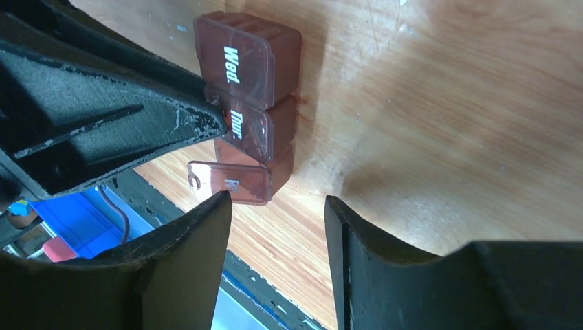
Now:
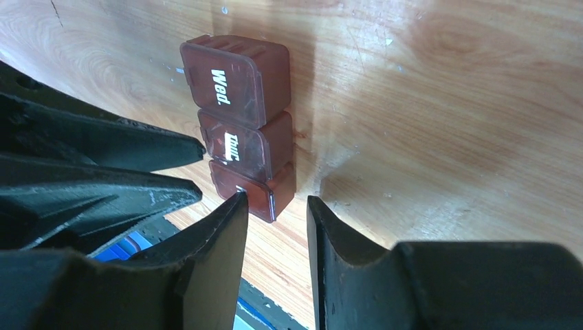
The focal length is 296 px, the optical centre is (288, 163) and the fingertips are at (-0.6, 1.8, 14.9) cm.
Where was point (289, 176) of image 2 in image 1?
[290, 153]
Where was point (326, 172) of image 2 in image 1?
[324, 141]
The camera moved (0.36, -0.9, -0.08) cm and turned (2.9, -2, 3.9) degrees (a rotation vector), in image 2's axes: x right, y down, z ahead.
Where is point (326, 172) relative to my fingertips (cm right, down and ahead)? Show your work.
In image 1: (324, 141)
Lens distortion: small
With the camera's turn undone = (324, 141) rotated by (-2.9, 2, -3.9) degrees = (333, 153)
Parallax in y = 153 - 172 = -19 px
Pixels from centre = 153 - 163 = -10 px
Depth = (focal length * move down - pixels from centre * move ahead) / parallax = (296 * (-0.9) - (-10) * (-0.08)) / (-19) = (-266.4 - 0.8) / (-19) = -267.2 / (-19) = 14.1 cm
Right of the camera = (x - centre x) * depth / focal length = (326 - 288) * 14.1 / 296 = 1.8 cm
Down from the camera = (y - centre y) * depth / focal length = (172 - 163) * 14.1 / 296 = 0.4 cm
Offset = (right, down, depth) - fingertips = (1.8, 0.4, 14.1) - (-0.6, 1.8, 14.9) = (2.4, -1.4, -0.8) cm
Is that point where the fingertips would close? maybe
